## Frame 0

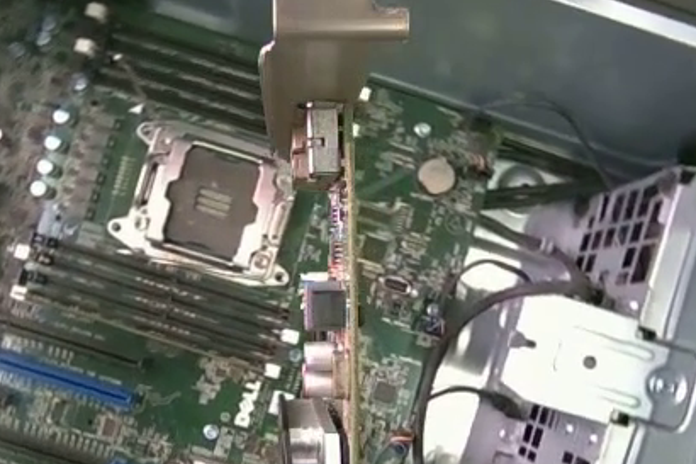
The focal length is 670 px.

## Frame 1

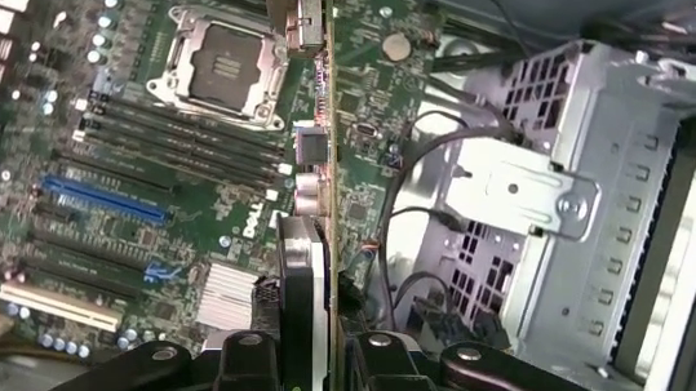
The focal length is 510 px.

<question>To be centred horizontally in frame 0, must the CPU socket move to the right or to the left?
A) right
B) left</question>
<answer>A</answer>
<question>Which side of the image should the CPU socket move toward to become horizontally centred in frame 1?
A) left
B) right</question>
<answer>B</answer>
